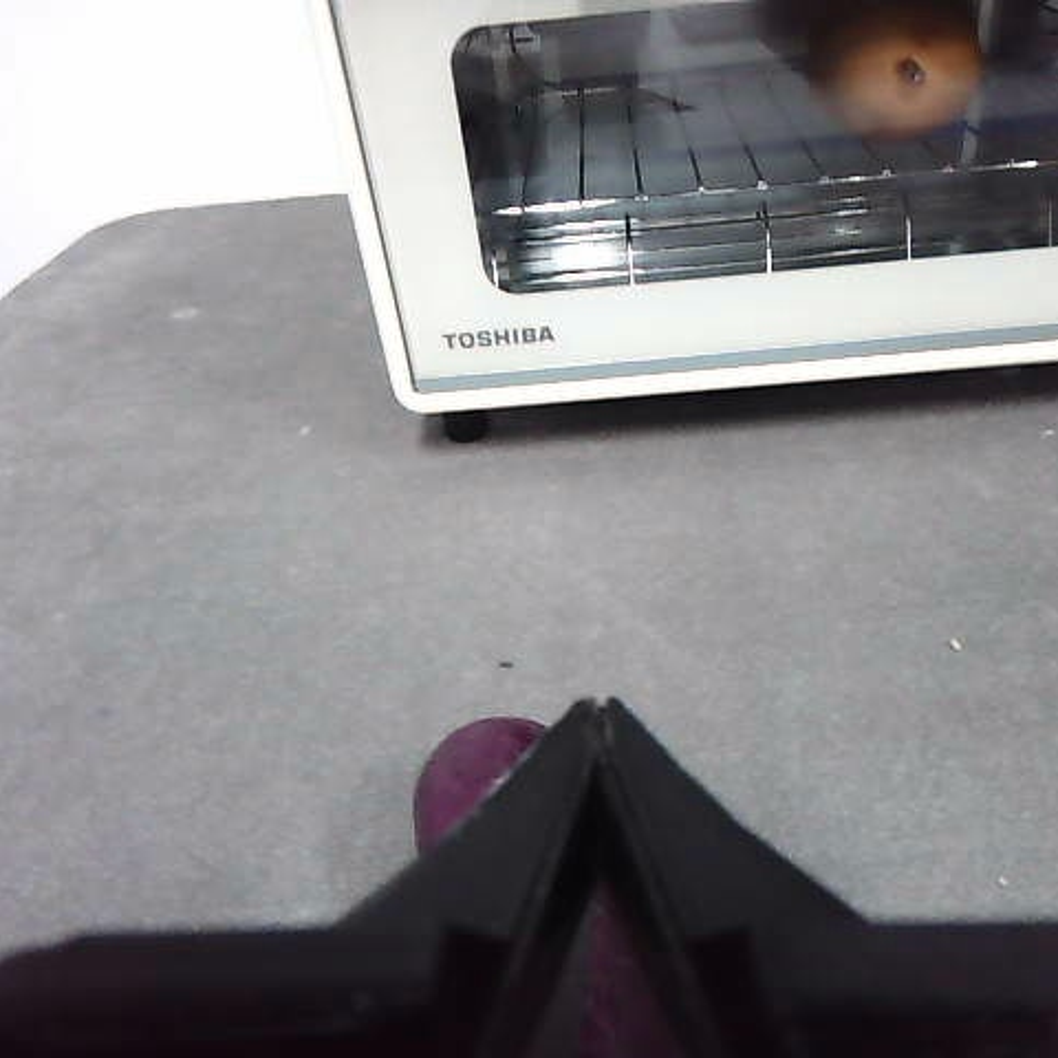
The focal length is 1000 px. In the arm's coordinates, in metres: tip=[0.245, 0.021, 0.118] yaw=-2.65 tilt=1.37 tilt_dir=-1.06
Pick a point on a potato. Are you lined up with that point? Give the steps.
Potato: at (904, 69)
Spot straight below the gripper: below the picture
Gap right in the picture ~ 0.102 m
Gap up in the picture ~ 0.266 m
Picture right, in the arm's axes = (cos(yaw), sin(yaw)) = (cos(-2.65), sin(-2.65)) = (-0.882, -0.472)
Picture up, in the arm's axes = (-sin(yaw), cos(yaw)) = (0.472, -0.882)
Move = gap right * picture right + gap up * picture up = 0.102 * (-0.882, -0.472) + 0.266 * (0.472, -0.882) = (0.036, -0.283) m
Goal = tip + move = (0.245, 0.021) + (0.036, -0.283) = (0.281, -0.262) m
Distance to move = sqrt(0.036**2 + (-0.283)**2) = 0.285 m
Lined up (within 0.02 m)? 0.285 >= 0.02, so no
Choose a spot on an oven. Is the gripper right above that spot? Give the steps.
Oven: at (801, 331)
Spot straight below the gripper: below the picture
Gap right in the picture ~ 0.072 m
Gap up in the picture ~ 0.269 m
Picture right, in the arm's axes = (cos(yaw), sin(yaw)) = (cos(-2.65), sin(-2.65)) = (-0.882, -0.472)
Picture up, in the arm's axes = (-sin(yaw), cos(yaw)) = (0.472, -0.882)
Move = gap right * picture right + gap up * picture up = 0.072 * (-0.882, -0.472) + 0.269 * (0.472, -0.882) = (0.063, -0.271) m
Goal = tip + move = (0.245, 0.021) + (0.063, -0.271) = (0.308, -0.250) m
Distance to move = sqrt(0.063**2 + (-0.271)**2) = 0.278 m
Lined up (within 0.02 m)? 0.278 >= 0.02, so no
